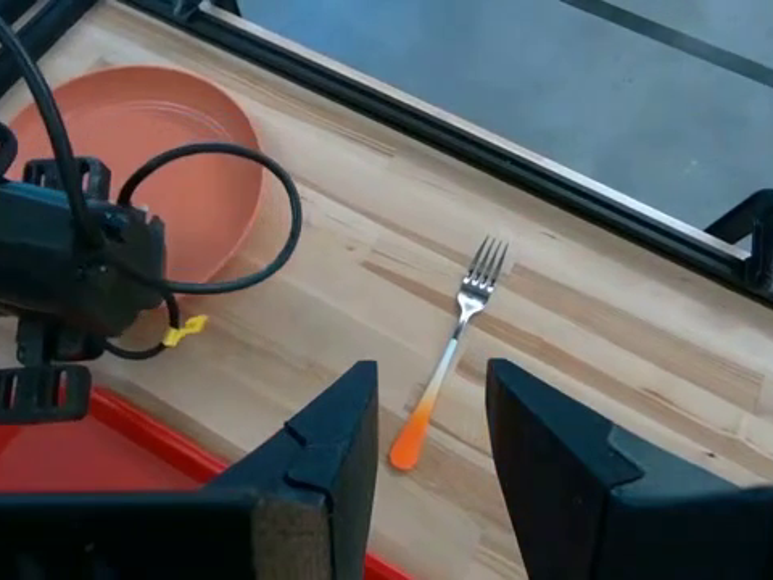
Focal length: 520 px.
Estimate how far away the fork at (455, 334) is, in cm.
45.2
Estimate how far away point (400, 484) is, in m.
0.40
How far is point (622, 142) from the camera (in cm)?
156.9
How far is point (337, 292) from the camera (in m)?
0.46
